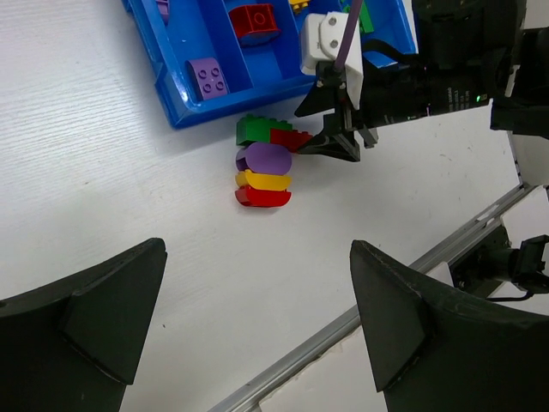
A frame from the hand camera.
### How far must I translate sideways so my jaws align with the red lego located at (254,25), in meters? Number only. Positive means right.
-0.013

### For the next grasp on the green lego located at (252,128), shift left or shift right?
left

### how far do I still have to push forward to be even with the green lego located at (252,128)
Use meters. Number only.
0.249

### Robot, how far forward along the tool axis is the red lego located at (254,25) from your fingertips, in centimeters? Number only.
33.9

